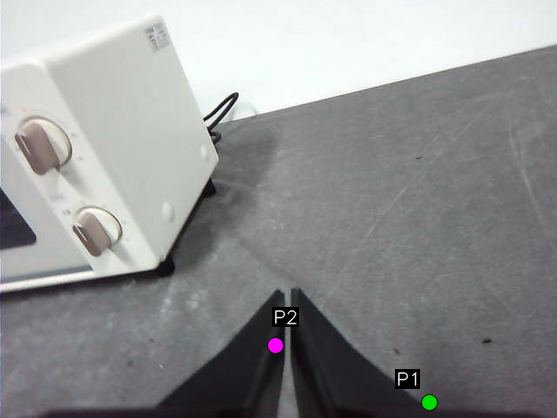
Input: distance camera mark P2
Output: ~94 millimeters
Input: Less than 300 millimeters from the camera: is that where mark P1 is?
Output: yes
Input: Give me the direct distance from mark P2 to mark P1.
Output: ~158 millimeters
